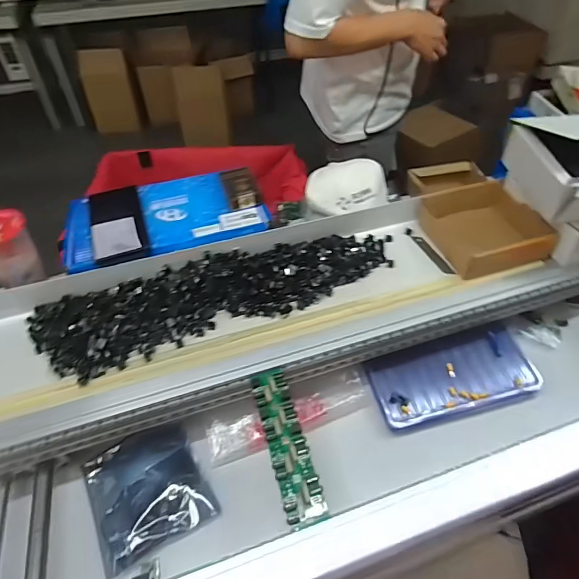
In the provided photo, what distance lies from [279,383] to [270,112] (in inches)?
89.33

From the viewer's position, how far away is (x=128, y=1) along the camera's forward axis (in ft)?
6.598

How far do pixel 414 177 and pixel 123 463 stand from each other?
75.2 centimetres

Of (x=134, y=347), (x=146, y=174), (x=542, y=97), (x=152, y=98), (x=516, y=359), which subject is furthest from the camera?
(x=152, y=98)

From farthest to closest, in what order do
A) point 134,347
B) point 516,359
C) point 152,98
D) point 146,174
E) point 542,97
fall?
point 152,98 → point 146,174 → point 542,97 → point 516,359 → point 134,347

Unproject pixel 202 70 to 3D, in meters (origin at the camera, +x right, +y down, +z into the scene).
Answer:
(-0.407, -1.028, 1.965)

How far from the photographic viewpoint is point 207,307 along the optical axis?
1.971ft

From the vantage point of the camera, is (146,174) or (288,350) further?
(146,174)

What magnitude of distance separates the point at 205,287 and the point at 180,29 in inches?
82.41

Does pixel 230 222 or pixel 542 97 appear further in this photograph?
pixel 542 97

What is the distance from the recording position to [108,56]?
6.861 ft

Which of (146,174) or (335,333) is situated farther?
(146,174)

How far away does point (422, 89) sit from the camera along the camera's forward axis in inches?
73.11

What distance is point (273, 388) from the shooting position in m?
0.539

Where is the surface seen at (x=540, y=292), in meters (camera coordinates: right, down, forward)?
(0.375, 0.004, 0.631)

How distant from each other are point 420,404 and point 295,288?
24.0cm

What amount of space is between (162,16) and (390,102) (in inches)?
66.11

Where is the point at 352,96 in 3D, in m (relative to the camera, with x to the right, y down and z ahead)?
(0.142, -0.435, 0.936)

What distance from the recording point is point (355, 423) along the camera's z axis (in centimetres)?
64.3

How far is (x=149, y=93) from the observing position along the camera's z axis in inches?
81.64

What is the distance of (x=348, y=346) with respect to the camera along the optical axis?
0.581 m

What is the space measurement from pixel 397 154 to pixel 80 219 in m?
1.276

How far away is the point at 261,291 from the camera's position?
0.613 m
